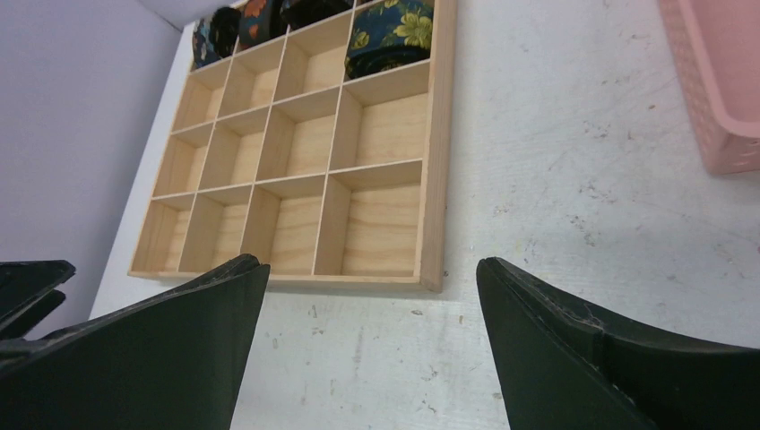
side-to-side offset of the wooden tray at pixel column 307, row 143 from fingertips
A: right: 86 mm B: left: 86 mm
B: left: 86 mm
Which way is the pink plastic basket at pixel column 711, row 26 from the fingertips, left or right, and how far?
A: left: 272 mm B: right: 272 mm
B: right: 272 mm
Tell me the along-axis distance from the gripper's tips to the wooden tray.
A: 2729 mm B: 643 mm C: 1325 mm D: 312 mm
D: 312 mm
